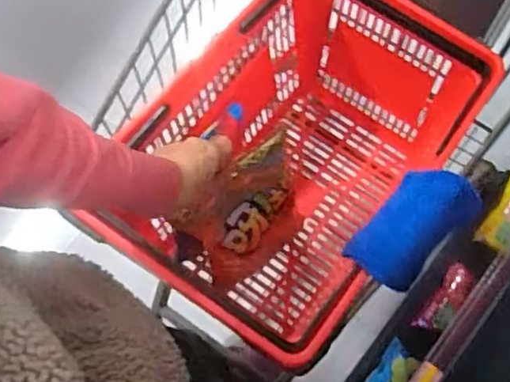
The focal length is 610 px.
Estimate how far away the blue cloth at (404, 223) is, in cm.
67.9
